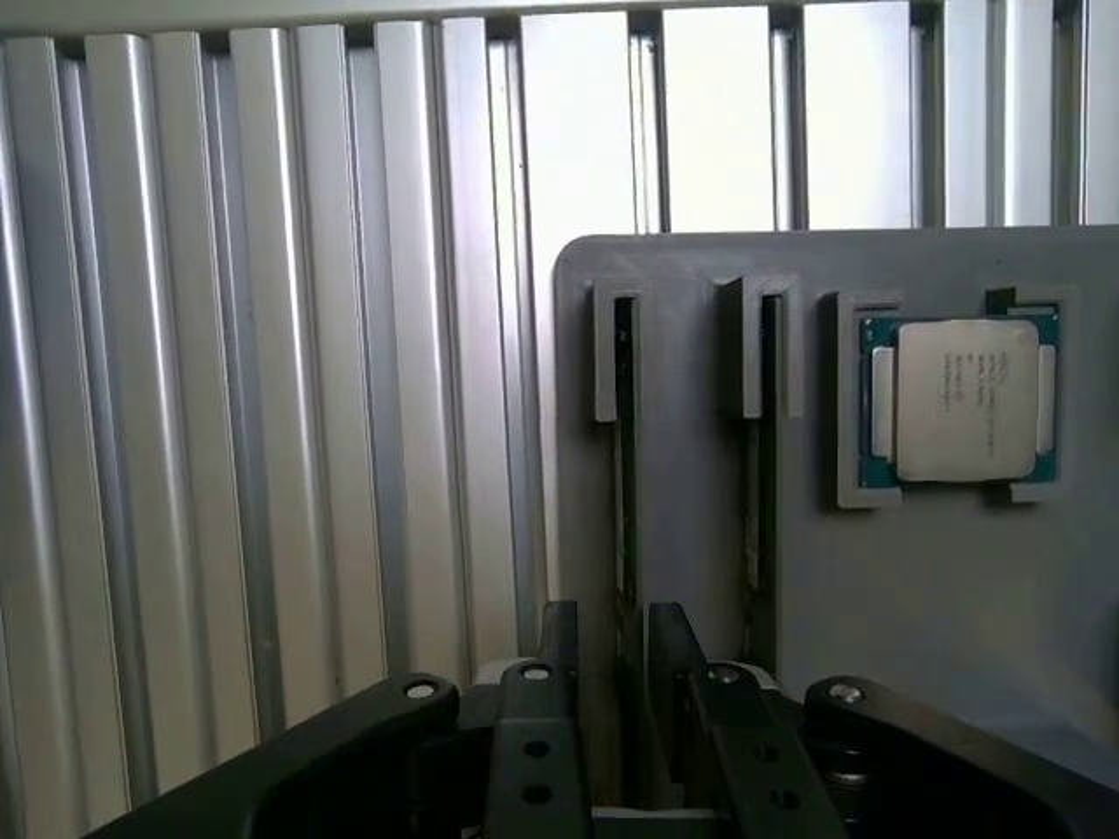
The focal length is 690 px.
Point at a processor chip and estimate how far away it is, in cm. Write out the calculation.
Pixel: (966, 380)
Endpoints: (966, 320), (966, 481)
Size in the image = 481 - 320 = 161 px
Physical size ≈ 4.2 cm
Depth = focal length × physical size / size in the image = 690 × 4.2 / 161 = 18.0 cm
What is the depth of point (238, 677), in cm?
20.3
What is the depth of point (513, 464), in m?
0.201
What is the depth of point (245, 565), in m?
0.203
